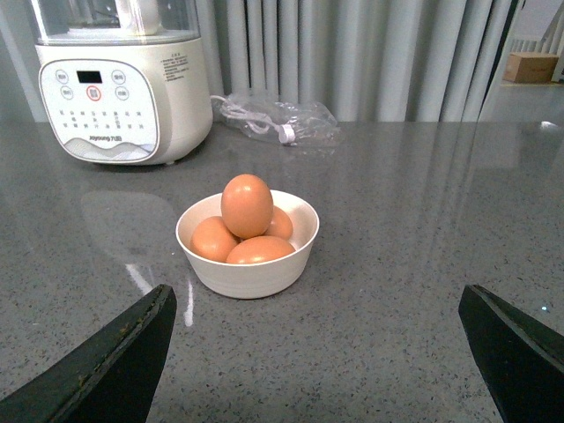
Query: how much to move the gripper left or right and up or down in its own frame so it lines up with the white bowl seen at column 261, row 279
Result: left by 24 mm and down by 100 mm
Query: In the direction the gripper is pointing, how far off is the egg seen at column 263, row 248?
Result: 142 mm
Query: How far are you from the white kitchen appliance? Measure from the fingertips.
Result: 419 mm
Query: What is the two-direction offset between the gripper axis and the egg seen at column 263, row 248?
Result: left by 23 mm and down by 85 mm
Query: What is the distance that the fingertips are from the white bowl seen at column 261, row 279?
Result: 161 mm
